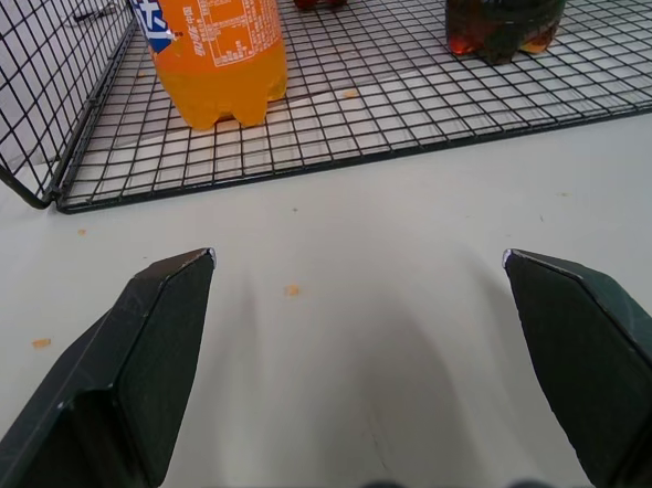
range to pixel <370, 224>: 16.5cm
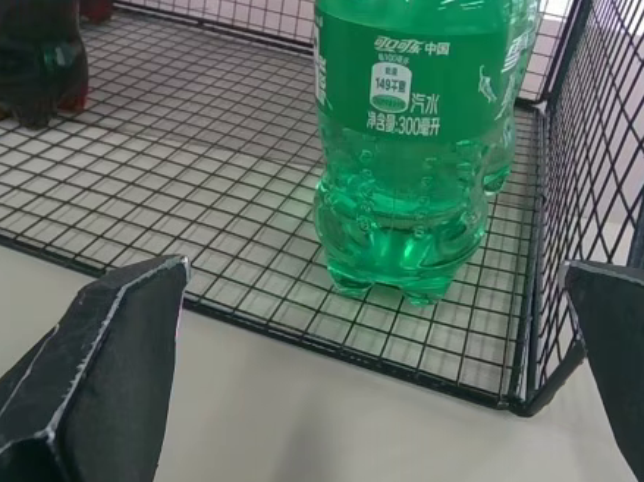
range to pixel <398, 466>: 16.2cm
